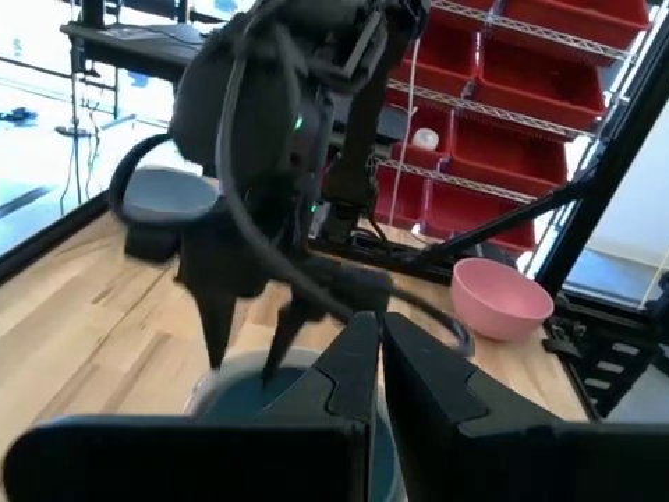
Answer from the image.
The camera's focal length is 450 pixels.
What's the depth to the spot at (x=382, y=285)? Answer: The z-distance from the camera to the spot at (x=382, y=285) is 29.1 centimetres.
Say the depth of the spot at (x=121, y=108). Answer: Measured from the camera, the spot at (x=121, y=108) is 344.8 centimetres away.
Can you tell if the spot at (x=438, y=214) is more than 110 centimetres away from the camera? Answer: yes
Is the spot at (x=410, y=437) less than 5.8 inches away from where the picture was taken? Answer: yes
